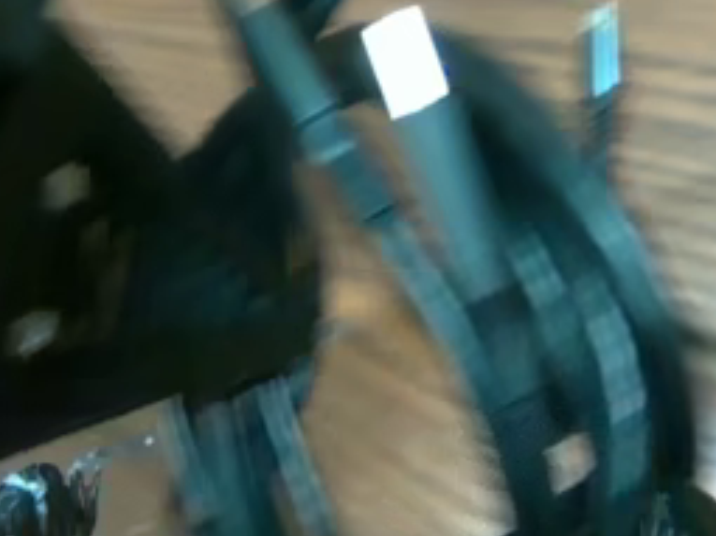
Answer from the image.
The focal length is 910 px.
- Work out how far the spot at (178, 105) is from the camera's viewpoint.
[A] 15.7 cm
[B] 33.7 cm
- B
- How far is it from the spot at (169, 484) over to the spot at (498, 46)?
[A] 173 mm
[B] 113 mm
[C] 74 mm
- A
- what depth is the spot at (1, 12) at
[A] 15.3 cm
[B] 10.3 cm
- B
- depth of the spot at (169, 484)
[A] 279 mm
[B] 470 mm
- A
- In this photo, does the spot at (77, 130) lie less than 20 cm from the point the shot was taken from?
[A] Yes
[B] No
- A
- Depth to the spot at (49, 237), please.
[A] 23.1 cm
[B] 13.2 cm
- B
